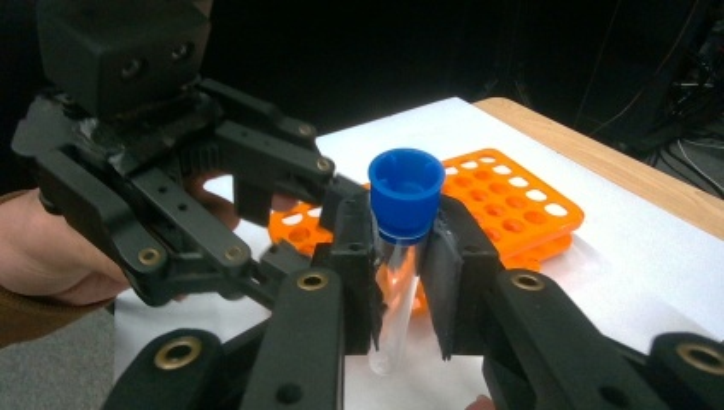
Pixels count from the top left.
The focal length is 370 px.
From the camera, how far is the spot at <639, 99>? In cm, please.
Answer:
Depth: 130.1 centimeters.
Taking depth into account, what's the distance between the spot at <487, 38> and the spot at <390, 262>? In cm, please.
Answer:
They're about 163.7 centimeters apart.
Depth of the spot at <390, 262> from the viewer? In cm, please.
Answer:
8.1 centimeters.
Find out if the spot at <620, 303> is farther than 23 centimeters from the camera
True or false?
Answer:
true
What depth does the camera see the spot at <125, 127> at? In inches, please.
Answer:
The spot at <125, 127> sits about 5.3 inches away.
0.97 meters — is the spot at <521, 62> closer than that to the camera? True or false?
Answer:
false
